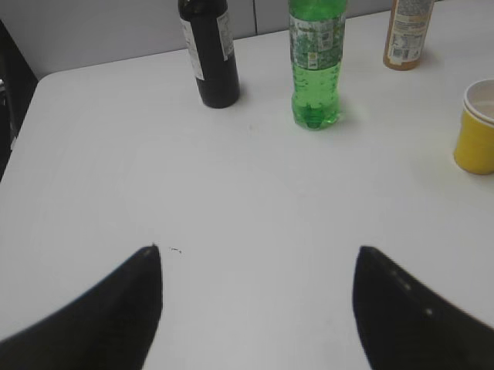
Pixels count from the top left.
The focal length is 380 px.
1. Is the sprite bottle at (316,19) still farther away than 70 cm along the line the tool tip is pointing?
no
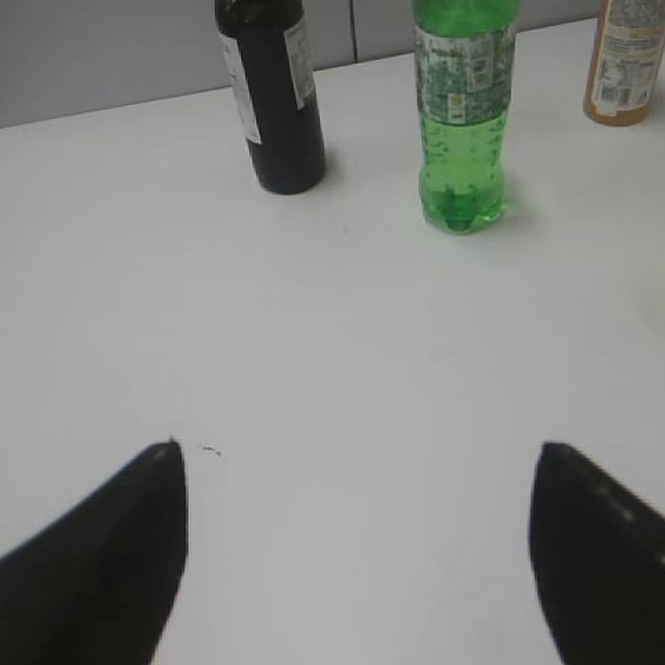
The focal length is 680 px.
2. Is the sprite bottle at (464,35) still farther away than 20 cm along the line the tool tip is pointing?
yes
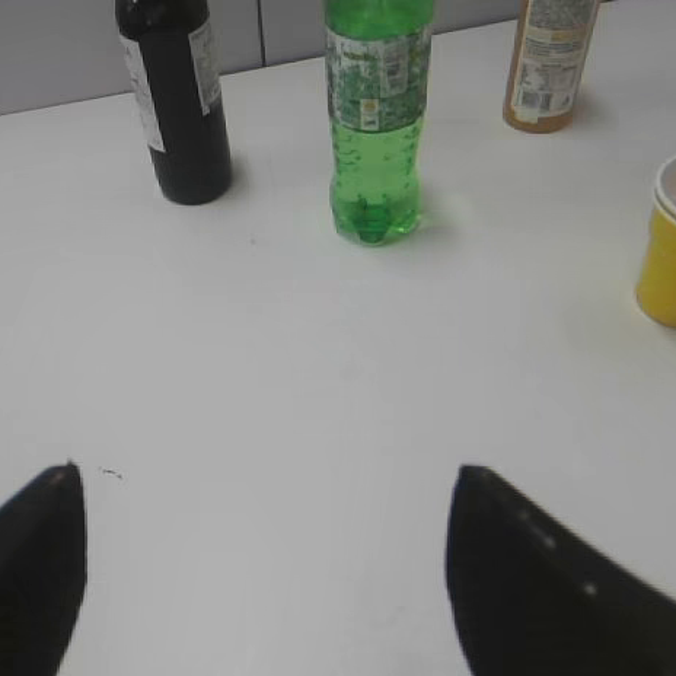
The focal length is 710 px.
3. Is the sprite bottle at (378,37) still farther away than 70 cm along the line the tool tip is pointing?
no
